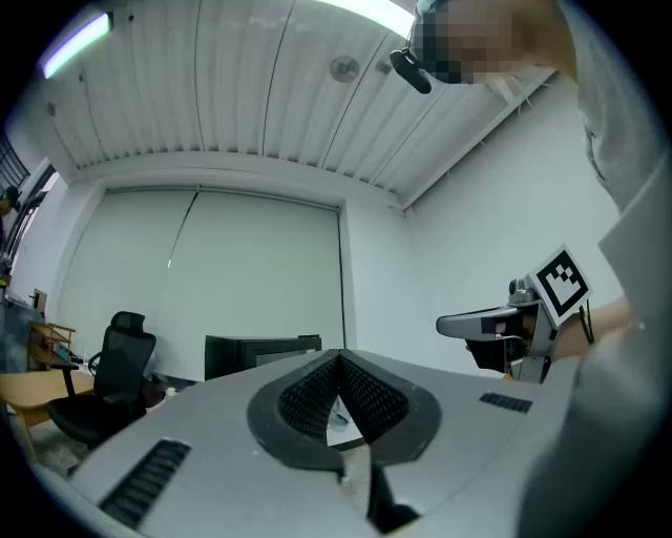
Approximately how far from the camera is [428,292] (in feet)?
5.893

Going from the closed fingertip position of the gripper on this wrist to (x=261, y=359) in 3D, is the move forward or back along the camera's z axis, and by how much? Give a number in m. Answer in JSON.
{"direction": "forward", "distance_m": 0.325}

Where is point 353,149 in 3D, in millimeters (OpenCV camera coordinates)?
(201, -1401, 1577)

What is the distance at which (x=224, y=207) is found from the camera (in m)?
1.474

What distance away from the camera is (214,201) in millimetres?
1451

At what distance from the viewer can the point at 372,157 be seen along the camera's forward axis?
5.436 feet

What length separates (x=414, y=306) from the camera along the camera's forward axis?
1669 mm

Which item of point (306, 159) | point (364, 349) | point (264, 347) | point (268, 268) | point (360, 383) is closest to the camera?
point (360, 383)

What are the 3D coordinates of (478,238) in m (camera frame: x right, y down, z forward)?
(1.464, -0.329, 1.290)

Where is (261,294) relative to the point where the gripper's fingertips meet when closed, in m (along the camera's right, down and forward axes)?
(-0.681, 0.173, 1.243)

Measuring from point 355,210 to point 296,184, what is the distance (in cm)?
76.1

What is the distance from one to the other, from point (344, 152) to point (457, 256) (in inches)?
69.22

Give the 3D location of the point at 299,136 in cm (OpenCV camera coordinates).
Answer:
(-39.5, -146.1, 139.9)

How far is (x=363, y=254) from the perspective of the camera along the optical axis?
165.9 centimetres

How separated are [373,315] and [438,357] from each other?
3.340 feet

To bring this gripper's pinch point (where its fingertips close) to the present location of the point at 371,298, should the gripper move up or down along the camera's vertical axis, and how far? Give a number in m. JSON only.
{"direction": "down", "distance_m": 0.229}

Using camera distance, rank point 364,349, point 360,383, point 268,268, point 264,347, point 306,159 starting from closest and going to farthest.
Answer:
point 360,383 < point 264,347 < point 364,349 < point 268,268 < point 306,159

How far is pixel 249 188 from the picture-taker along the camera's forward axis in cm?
161.2

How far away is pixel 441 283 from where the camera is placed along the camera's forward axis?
1664 millimetres

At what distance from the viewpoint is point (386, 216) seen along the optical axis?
2054 mm

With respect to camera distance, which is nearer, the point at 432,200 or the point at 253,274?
the point at 253,274

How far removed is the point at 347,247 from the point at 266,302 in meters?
0.986

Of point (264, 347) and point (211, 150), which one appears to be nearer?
point (264, 347)

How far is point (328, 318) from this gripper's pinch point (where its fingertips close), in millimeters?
1459

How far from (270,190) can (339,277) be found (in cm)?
131.8

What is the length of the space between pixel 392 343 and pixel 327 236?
1.343m

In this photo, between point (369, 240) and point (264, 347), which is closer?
point (264, 347)
